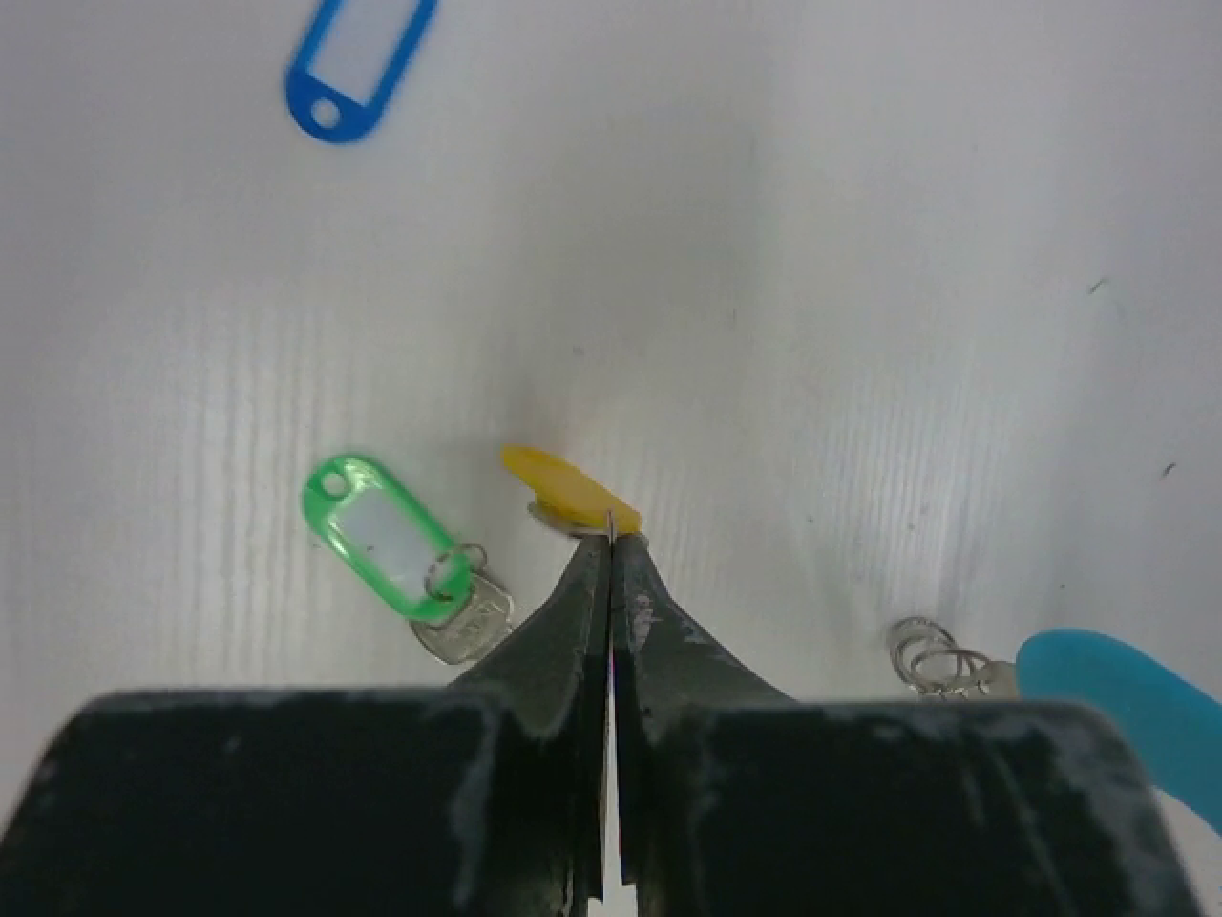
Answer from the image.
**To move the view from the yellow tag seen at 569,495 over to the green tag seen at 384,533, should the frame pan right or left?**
left

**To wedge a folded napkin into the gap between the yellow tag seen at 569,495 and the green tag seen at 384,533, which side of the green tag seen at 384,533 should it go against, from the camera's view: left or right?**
right

